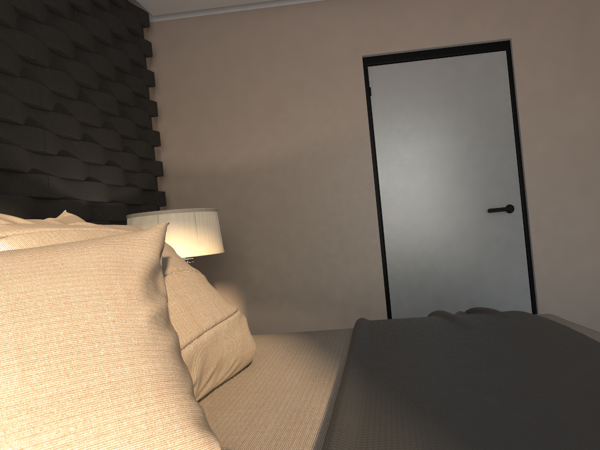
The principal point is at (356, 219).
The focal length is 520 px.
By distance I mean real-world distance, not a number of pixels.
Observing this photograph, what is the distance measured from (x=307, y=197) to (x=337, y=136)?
46cm

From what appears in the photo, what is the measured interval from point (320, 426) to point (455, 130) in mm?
2888

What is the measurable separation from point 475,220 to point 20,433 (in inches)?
125

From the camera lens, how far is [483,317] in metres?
1.64

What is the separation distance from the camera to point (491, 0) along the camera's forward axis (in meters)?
3.44

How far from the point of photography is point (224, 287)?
140 inches

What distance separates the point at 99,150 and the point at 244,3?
1.46 metres

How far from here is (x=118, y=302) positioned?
72 cm

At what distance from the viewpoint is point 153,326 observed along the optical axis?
738 mm

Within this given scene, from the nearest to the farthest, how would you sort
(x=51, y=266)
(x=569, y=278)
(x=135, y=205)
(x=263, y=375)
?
(x=51, y=266), (x=263, y=375), (x=135, y=205), (x=569, y=278)

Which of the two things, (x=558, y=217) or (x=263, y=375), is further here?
(x=558, y=217)

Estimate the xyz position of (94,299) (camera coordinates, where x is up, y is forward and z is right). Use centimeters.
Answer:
(-11, 70, -36)

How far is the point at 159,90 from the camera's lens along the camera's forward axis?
11.8 ft

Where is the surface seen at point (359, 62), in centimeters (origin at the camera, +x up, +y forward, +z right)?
(106, 350, 2)

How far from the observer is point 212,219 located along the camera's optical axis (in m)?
2.54

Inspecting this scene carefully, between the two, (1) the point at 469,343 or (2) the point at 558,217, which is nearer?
(1) the point at 469,343

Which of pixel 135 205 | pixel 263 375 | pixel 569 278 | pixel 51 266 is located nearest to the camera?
pixel 51 266

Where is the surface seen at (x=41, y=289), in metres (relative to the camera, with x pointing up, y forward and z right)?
(-0.09, 0.67, -0.41)

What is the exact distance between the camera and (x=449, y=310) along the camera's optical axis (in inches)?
138

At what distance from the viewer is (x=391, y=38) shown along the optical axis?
3481mm

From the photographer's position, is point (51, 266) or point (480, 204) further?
point (480, 204)

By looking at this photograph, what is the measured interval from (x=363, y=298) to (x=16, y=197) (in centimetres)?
211

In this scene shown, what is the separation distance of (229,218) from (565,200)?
2261 millimetres
